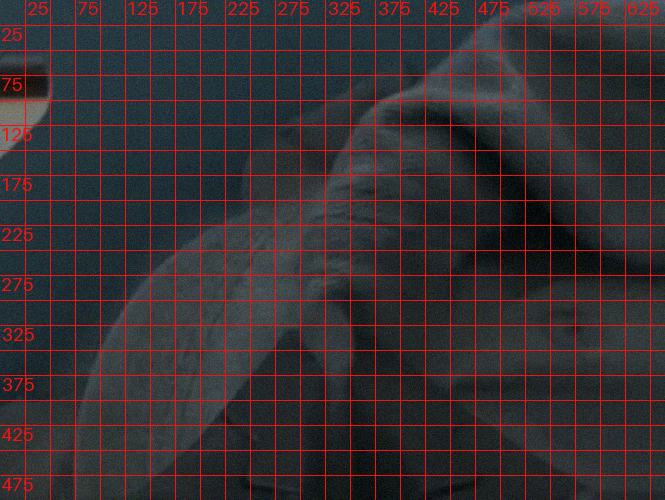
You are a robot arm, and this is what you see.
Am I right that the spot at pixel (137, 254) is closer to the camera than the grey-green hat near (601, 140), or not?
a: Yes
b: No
b
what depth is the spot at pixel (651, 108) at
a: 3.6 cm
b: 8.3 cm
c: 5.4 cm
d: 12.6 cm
d
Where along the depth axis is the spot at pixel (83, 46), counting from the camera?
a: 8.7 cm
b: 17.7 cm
b
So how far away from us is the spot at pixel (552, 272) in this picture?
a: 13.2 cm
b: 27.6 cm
a
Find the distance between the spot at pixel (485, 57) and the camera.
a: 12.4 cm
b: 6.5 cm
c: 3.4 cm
a
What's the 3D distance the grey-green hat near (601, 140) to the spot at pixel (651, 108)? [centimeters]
1.0 cm.
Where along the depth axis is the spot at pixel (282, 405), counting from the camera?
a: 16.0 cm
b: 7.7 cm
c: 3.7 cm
b
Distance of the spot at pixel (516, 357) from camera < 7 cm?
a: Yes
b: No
b
